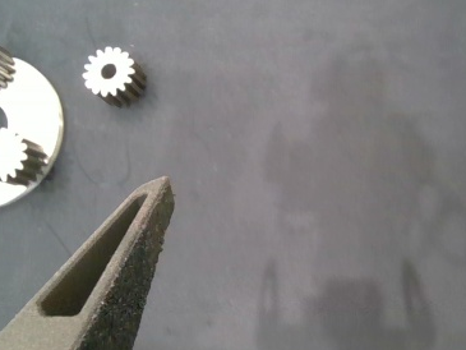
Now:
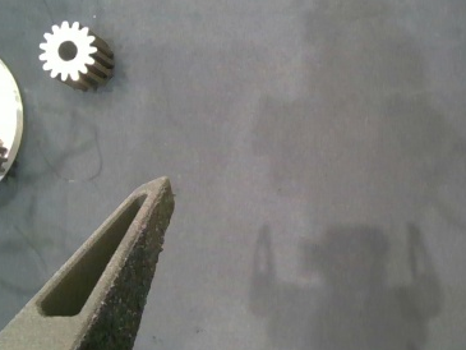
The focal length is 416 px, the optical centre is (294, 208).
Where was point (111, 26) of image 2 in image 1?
[146, 53]
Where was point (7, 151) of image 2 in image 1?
[47, 157]
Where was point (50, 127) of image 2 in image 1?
[86, 138]
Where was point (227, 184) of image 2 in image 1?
[242, 190]
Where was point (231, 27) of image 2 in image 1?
[250, 56]
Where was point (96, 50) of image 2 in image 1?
[134, 71]
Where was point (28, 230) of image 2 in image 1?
[60, 228]
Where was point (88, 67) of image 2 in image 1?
[126, 85]
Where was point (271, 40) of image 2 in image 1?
[284, 67]
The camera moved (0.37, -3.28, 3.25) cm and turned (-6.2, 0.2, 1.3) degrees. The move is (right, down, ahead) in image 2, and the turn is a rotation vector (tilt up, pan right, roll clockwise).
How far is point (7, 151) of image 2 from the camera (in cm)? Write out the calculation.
Same point in image 1: (47, 157)
Lens distortion: small
Without the rotation = (47, 157) rotated by (6.2, -0.2, -1.3) degrees = (39, 116)
Disparity in y = 116 - 151 = -35 px
Pixels from centre = 116 - 208 = -92 px
Depth = (focal length × move down - pixels from centre × move ahead) / disparity = (416 × (-3.28) - (-92) × 3.25) / (-35) = (-1364.48 - (-299)) / (-35) = -1065.48 / (-35) = 30.4 cm
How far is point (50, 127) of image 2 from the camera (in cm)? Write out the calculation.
Same point in image 1: (86, 138)
Lens distortion: small
Without the rotation = (86, 138) rotated by (6.2, -0.2, -1.3) degrees = (77, 95)
Disparity in y = 95 - 127 = -32 px
Pixels from centre = 95 - 208 = -113 px
Depth = (focal length × move down - pixels from centre × move ahead) / disparity = (416 × (-3.28) - (-113) × 3.25) / (-32) = (-1364.48 - (-367.25)) / (-32) = -997.23 / (-32) = 31.2 cm
